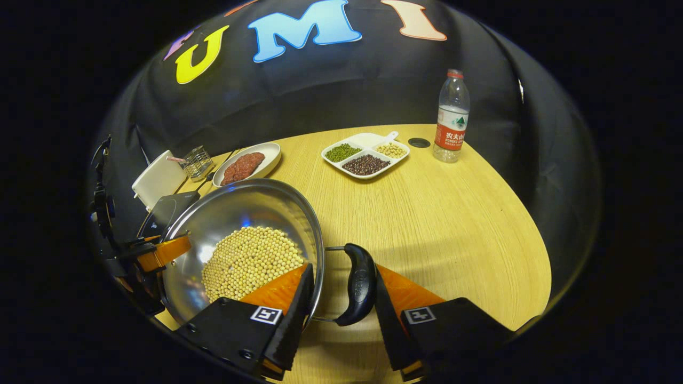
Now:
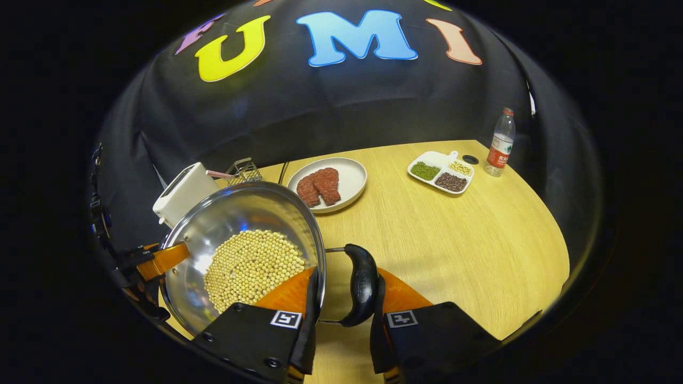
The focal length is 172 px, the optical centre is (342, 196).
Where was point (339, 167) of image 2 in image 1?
[267, 152]
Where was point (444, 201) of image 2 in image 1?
[345, 186]
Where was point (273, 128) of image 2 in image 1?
[228, 119]
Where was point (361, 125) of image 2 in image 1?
[301, 111]
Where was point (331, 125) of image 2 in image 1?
[274, 113]
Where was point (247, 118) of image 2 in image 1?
[209, 111]
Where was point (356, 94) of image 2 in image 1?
[295, 81]
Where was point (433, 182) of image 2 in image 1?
[341, 164]
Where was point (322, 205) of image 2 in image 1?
hidden
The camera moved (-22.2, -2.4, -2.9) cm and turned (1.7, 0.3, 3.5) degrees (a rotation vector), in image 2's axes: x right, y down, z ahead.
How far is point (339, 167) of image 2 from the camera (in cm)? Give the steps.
Same point in image 1: (267, 152)
Lens distortion: too large to triangulate
Depth by eye ≈ 49.3 cm
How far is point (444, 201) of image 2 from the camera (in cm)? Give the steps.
Same point in image 1: (345, 186)
Lens distortion: too large to triangulate
Depth by eye ≈ 33.1 cm
